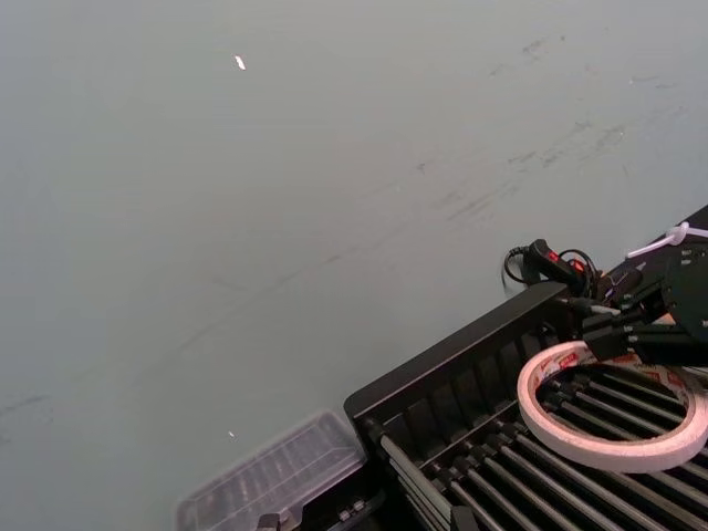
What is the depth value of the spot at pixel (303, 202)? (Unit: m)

0.404 metres

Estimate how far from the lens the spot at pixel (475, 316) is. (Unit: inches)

20.3 inches

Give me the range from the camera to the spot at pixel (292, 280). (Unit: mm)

419 millimetres

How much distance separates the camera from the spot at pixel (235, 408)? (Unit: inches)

17.1 inches

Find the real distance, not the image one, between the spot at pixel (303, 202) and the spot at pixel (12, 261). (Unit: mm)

241 millimetres

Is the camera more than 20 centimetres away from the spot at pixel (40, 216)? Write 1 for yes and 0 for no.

1

